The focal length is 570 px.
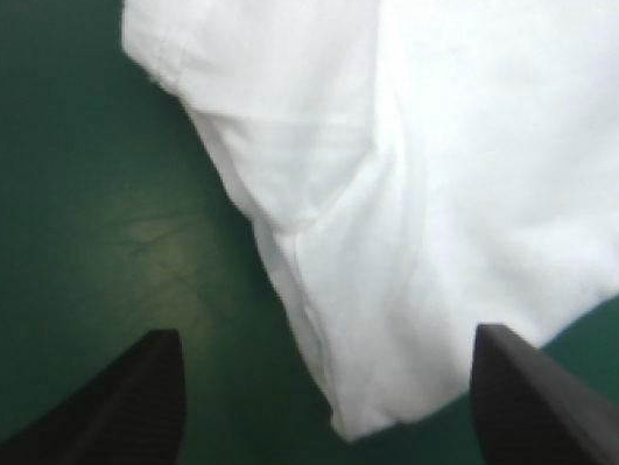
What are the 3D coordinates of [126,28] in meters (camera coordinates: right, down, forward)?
(-0.041, -0.046, 0.131)

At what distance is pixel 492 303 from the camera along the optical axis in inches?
5.80

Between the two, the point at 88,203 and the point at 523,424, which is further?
the point at 88,203

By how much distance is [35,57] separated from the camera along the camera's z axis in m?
0.144

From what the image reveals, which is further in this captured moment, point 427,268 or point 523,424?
point 427,268

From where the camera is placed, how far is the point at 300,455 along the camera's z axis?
6.37 inches

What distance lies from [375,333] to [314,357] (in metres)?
0.017

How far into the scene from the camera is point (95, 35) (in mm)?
142

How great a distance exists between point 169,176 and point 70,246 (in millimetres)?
33

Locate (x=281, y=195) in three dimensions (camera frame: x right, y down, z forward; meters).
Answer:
(-0.006, -0.009, 0.133)

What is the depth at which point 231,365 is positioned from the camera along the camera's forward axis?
0.158 meters

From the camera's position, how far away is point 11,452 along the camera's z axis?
0.076 m

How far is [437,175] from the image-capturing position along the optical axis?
0.143 metres

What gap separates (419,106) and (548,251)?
48 millimetres

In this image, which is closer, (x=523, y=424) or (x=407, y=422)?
(x=523, y=424)

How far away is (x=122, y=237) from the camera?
0.503 ft

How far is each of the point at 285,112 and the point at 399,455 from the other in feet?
0.320

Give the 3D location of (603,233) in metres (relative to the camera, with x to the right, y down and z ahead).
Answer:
(0.072, 0.000, 0.141)

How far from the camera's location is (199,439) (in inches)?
6.47

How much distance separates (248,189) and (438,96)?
0.052 meters

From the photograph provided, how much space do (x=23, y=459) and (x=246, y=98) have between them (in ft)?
0.275
